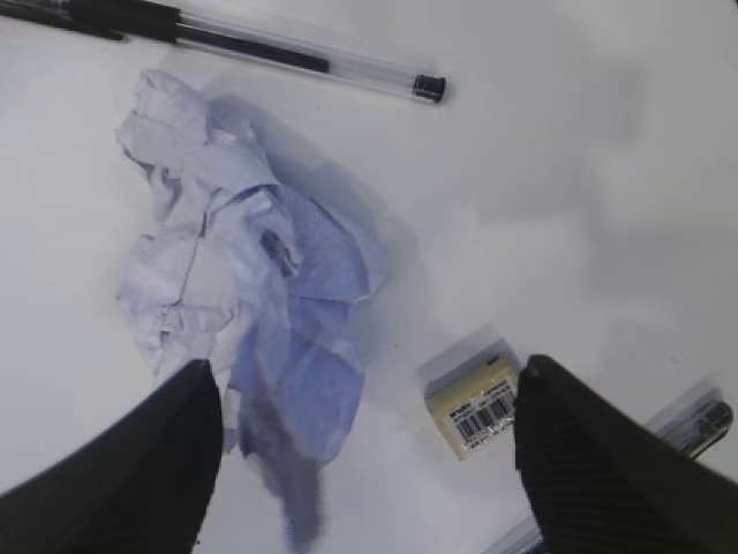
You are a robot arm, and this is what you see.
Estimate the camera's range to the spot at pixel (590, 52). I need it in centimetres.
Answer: Approximately 19.0 centimetres.
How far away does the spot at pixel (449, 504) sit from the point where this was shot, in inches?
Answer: It's about 8.3 inches away.
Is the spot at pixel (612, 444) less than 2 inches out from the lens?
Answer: no
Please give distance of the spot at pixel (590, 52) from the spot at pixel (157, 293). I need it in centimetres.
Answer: Around 15.7 centimetres.
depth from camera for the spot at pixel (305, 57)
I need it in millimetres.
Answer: 178 millimetres or so.
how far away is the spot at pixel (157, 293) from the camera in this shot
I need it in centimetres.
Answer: Roughly 15.2 centimetres from the viewpoint.
